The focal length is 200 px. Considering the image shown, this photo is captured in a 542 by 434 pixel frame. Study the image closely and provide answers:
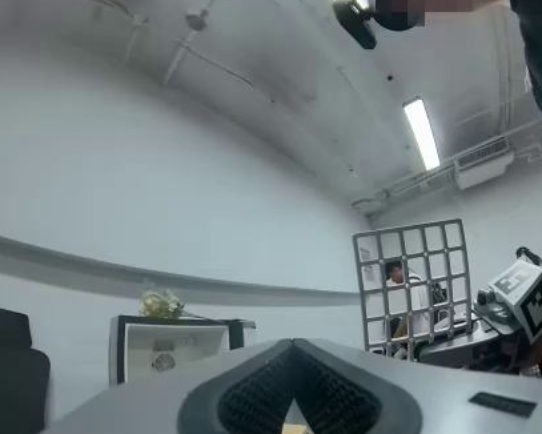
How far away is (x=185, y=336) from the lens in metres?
0.77

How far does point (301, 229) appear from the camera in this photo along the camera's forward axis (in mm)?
2206

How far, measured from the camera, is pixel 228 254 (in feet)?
4.84

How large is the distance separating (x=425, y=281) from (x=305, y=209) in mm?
2253

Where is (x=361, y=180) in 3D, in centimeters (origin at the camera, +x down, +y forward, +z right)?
(-59.4, 292.6, 138.9)

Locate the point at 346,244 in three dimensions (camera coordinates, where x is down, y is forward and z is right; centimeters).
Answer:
(39.3, 280.5, 111.7)

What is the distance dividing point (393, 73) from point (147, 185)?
2597 millimetres

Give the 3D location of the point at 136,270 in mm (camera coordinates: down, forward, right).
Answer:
(303, 1078, -812)

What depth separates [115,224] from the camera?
3.397 feet

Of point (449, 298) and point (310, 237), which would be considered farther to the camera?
point (310, 237)

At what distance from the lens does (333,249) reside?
250.0 cm

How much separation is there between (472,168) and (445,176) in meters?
0.64

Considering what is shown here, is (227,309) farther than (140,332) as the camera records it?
Yes

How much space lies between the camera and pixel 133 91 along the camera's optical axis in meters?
1.43

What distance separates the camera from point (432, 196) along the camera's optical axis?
3141mm

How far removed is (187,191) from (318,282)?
1559 millimetres

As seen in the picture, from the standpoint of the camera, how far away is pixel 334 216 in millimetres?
2893

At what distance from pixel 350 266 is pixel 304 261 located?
102.3 cm

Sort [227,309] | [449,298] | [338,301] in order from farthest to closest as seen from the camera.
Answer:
[338,301], [227,309], [449,298]

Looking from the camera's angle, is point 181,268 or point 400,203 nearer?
point 181,268

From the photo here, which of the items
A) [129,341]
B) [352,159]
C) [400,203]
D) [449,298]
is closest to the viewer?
[449,298]

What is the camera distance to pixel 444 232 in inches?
7.68

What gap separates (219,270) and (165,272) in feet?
1.20
